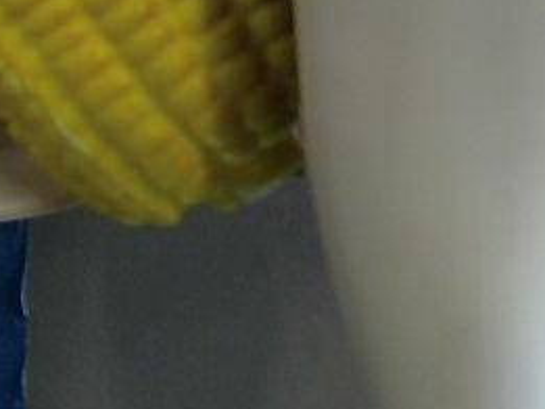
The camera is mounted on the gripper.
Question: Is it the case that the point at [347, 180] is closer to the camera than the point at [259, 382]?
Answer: Yes

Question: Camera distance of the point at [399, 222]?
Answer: 10.8 cm

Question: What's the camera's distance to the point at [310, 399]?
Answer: 22.1 cm

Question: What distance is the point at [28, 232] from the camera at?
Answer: 20.2 cm

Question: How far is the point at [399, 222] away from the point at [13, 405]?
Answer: 13.4 cm

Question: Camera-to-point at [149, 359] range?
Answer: 21.5 cm

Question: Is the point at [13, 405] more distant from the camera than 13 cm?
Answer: Yes

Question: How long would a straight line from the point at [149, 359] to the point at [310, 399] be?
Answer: 3.6 cm

